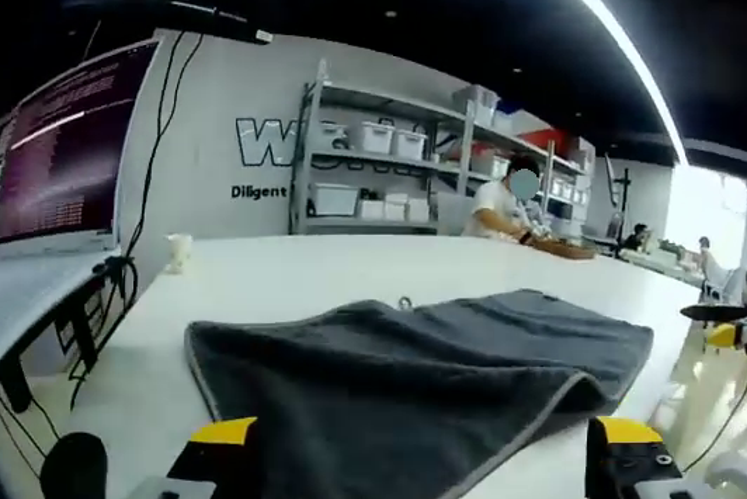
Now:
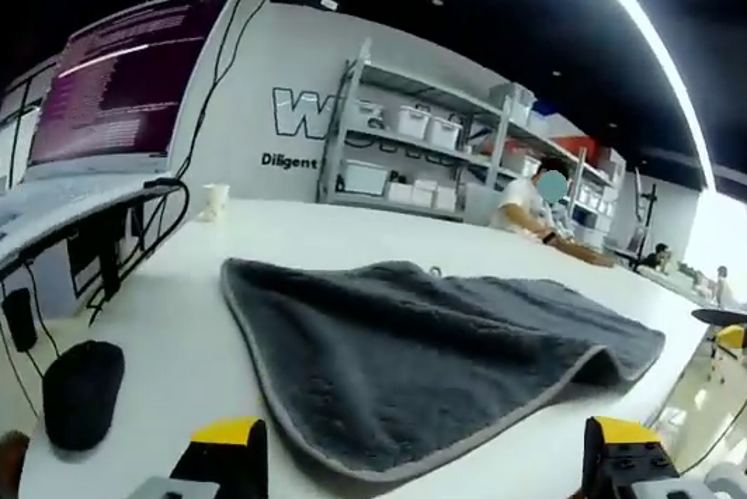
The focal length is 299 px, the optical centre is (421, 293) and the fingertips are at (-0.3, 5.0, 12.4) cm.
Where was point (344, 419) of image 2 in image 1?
[307, 496]
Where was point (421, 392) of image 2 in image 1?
[385, 456]
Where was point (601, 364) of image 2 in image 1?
[582, 392]
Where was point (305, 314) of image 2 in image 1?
[267, 380]
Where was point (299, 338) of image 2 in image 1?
[262, 409]
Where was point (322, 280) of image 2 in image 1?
[282, 340]
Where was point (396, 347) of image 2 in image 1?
[360, 408]
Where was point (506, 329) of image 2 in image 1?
[473, 373]
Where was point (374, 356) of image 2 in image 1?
[337, 420]
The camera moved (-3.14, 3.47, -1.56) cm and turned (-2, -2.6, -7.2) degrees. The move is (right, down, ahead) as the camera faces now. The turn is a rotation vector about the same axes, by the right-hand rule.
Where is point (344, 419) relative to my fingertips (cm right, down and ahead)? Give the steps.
Match in image 1: (307, 496)
Lens distortion: too large to triangulate
Depth: about 17.0 cm
Right of the camera: about -4.9 cm
Down from the camera: about 7.8 cm
From the fingertips = (right, down, depth) - fingertips = (-4.9, 7.8, 17.0) - (-0.3, 5.0, 12.4) = (-4.6, 2.8, 4.6) cm
Would the fingertips close on that exact spot? no
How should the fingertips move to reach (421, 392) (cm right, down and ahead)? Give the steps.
Match in image 1: (385, 456)
Lens distortion: too large to triangulate
Depth: about 21.2 cm
Right of the camera: about 0.0 cm
Down from the camera: about 7.4 cm
From the fingertips = (right, down, depth) - fingertips = (0.0, 7.4, 21.2) - (-0.3, 5.0, 12.4) = (0.3, 2.4, 8.8) cm
Would the fingertips close on that exact spot? no
